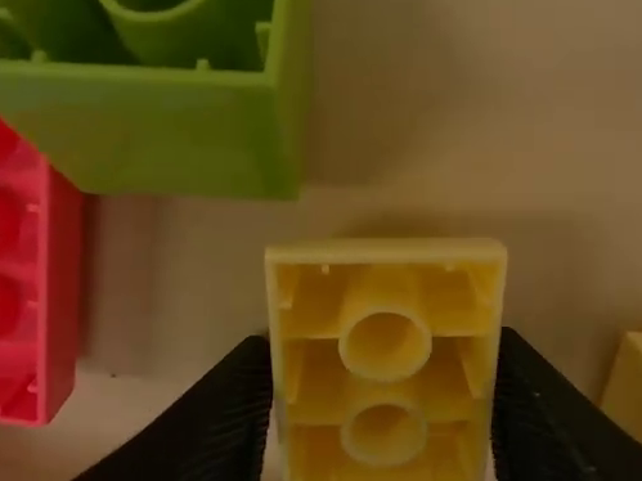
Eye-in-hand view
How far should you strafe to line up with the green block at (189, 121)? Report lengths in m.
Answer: 0.022 left
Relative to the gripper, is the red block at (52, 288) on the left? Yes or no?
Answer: Yes.
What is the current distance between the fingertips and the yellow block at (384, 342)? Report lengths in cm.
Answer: 1.7
